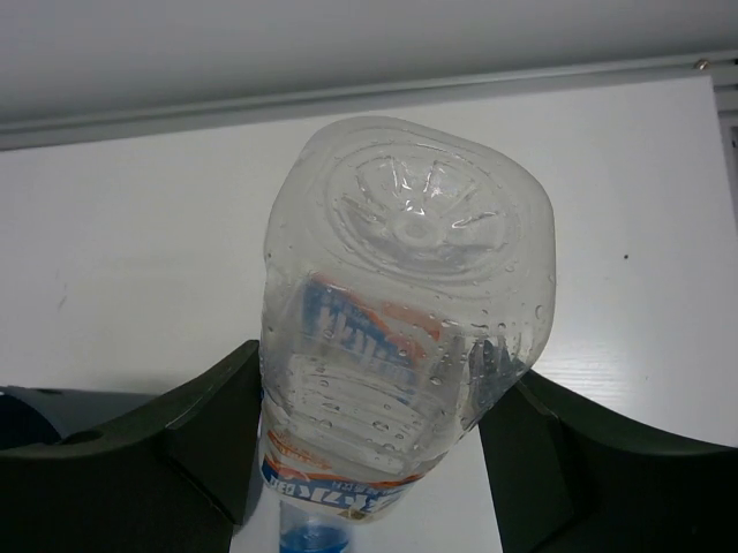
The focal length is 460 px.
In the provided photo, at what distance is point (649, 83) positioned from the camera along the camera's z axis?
18.84 inches

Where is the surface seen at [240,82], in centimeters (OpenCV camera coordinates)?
(-17.3, -25.2, 56.8)

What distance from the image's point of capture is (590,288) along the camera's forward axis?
0.449 metres

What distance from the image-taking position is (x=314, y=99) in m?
0.572

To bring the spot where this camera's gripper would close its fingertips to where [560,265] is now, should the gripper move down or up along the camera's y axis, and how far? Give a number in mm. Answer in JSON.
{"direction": "up", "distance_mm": 38}

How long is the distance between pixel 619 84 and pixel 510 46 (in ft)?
0.411

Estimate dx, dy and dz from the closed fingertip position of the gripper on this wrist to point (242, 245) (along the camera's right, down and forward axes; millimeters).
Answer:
(-154, -64, 379)

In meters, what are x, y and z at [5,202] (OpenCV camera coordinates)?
(-0.503, -0.108, 0.606)

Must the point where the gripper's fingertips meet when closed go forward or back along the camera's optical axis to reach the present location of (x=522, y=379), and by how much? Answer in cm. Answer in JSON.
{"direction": "back", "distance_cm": 4.5}

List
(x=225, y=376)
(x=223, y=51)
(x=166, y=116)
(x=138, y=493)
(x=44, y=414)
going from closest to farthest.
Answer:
(x=138, y=493)
(x=225, y=376)
(x=44, y=414)
(x=223, y=51)
(x=166, y=116)

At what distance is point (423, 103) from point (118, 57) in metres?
0.363

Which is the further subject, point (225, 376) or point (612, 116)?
point (612, 116)

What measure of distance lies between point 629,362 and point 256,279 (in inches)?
15.57

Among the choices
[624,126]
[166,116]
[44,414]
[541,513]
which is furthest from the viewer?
[166,116]

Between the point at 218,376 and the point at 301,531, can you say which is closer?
the point at 218,376

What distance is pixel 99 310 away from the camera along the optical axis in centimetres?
54.6

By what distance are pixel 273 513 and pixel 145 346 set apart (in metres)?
0.239

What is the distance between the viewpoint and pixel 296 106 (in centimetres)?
56.9

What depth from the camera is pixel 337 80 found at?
0.559m

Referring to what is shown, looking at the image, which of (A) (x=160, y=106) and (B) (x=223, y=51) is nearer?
(B) (x=223, y=51)

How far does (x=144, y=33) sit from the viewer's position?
49.3 cm

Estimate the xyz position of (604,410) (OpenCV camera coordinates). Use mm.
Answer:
(43, 25, 86)

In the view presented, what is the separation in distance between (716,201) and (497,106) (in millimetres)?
240

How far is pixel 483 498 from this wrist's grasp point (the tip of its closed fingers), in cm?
35.0

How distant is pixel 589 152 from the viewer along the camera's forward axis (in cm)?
47.5

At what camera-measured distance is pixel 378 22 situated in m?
0.472
